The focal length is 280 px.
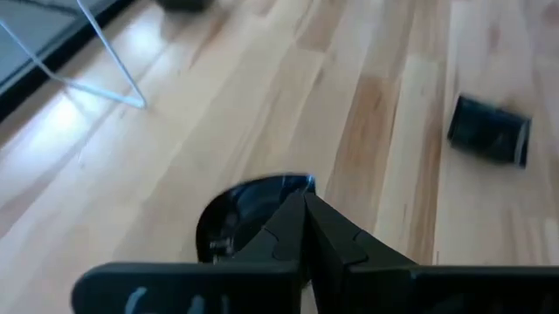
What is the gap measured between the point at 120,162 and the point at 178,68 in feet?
0.418

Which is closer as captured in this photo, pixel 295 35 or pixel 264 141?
pixel 264 141

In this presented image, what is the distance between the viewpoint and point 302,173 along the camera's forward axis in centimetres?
24.5

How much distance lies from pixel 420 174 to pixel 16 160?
36.1 cm

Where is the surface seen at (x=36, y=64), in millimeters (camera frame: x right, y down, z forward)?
(-261, -101, 298)

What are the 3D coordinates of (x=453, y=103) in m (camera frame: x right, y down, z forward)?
(0.175, -0.058, 0.285)

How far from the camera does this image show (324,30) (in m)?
0.350

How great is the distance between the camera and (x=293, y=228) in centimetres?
7.5

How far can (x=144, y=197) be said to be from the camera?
0.234m

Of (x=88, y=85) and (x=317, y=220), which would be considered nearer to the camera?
(x=317, y=220)

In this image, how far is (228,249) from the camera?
18.5 cm

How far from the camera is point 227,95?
294mm

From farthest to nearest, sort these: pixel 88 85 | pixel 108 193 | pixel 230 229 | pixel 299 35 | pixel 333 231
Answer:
pixel 299 35 → pixel 88 85 → pixel 108 193 → pixel 230 229 → pixel 333 231

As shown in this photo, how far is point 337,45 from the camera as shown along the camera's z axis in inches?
13.21

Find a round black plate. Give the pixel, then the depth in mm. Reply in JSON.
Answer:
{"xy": [253, 205], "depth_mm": 205}

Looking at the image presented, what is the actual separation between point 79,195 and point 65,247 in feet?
0.141

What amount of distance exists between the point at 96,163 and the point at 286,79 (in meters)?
0.201

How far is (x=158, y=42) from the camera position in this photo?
34.4 cm
